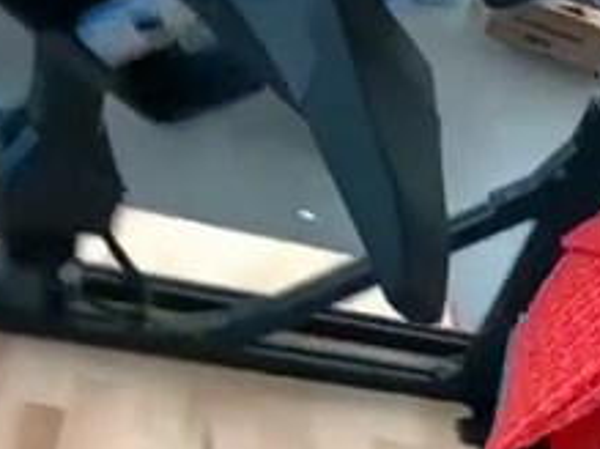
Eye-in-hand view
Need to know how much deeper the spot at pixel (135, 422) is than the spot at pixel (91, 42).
456 mm
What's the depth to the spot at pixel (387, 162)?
140 mm
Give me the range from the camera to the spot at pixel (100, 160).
627 mm
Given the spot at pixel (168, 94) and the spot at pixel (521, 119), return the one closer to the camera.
the spot at pixel (168, 94)
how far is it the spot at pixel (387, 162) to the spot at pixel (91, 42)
86 mm
